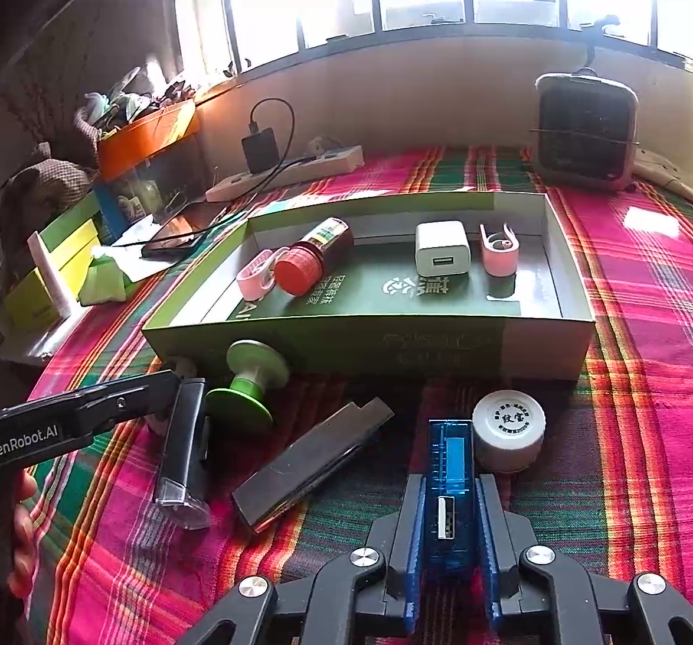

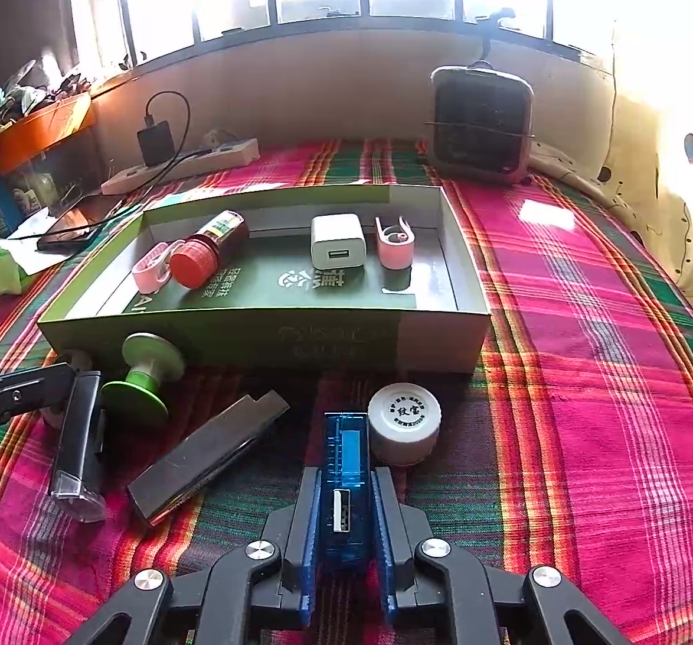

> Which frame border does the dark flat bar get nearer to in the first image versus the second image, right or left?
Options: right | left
right
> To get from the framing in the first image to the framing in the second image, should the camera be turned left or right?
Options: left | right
right
